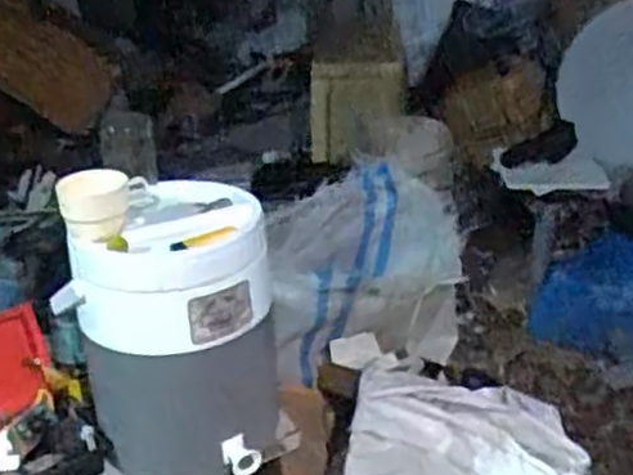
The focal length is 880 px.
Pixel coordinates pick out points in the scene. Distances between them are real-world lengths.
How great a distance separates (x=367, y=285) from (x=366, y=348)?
6.52 inches

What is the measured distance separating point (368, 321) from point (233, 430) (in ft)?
1.885

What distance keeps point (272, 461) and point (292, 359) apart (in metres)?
0.481

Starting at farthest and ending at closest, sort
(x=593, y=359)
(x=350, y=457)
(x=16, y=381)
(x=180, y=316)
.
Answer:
1. (x=593, y=359)
2. (x=350, y=457)
3. (x=16, y=381)
4. (x=180, y=316)

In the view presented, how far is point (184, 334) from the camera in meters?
0.959

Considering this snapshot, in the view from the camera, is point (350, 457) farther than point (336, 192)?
No

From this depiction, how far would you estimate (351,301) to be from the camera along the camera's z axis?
156.3cm

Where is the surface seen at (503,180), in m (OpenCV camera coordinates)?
(0.590, -0.179, 2.780)

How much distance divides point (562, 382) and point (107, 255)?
1782 mm

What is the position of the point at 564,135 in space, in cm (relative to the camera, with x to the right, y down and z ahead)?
(75.1, -30.9, 267.4)

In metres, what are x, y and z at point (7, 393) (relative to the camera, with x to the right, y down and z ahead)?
(-0.385, 0.194, 1.084)

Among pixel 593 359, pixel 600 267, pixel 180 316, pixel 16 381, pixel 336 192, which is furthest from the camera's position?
pixel 600 267

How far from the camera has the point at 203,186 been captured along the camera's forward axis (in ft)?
3.569

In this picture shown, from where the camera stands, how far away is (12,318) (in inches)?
43.16

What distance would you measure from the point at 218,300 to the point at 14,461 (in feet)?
1.058

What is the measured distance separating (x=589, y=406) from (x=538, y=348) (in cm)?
21.1

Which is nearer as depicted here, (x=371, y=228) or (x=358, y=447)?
(x=358, y=447)

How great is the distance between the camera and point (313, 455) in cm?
150.2

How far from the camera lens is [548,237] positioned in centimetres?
289.6

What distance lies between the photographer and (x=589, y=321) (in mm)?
2544

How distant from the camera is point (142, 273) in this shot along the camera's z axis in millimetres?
941

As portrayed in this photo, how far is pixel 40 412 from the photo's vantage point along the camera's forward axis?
3.574 feet

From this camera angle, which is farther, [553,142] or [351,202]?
[553,142]
